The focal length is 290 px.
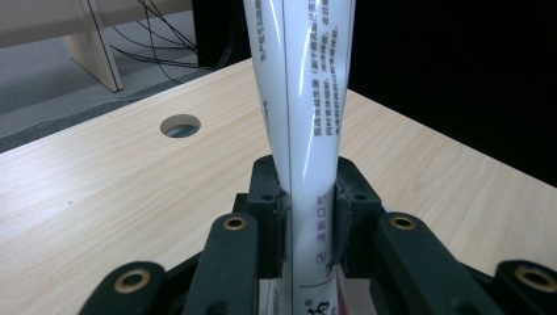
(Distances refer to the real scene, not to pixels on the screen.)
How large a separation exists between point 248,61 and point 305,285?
474 millimetres

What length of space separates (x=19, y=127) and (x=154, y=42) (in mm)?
948

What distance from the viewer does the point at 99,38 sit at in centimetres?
133.2

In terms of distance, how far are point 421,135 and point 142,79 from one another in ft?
5.246

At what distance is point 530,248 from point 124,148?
428mm

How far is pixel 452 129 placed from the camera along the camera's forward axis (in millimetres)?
754

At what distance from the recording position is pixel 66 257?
8.81 inches

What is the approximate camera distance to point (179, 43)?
1893mm

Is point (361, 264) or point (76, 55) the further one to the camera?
point (76, 55)

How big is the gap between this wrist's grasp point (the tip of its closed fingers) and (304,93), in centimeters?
4.3

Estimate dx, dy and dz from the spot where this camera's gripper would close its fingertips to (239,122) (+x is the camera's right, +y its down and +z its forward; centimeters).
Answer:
(-6.0, -5.2, 26.2)

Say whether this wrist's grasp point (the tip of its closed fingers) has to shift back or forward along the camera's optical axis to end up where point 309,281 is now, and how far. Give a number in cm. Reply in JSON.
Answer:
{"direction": "back", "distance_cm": 2.7}

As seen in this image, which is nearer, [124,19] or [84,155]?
[84,155]

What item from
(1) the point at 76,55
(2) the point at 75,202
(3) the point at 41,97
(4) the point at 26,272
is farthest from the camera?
(1) the point at 76,55

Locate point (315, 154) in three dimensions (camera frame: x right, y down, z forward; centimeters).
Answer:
(1.1, -0.1, 8.0)

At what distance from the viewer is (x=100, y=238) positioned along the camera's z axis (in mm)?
239

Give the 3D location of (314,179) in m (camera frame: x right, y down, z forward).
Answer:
(0.011, 0.006, 0.082)

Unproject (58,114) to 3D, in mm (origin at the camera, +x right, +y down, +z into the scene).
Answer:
(-1034, -199, 1333)

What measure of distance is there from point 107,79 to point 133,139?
4.616 ft

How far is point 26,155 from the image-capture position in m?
0.298

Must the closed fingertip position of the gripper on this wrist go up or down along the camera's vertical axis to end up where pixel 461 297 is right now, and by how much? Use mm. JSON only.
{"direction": "down", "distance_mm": 17}

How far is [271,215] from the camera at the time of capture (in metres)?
0.074

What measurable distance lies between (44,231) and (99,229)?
4.3 centimetres

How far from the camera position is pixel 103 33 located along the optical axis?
133.3cm

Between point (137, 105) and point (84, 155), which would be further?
point (137, 105)

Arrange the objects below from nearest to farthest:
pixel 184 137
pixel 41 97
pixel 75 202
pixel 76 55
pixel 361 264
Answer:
pixel 361 264
pixel 75 202
pixel 184 137
pixel 41 97
pixel 76 55

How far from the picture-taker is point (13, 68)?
1.580 meters
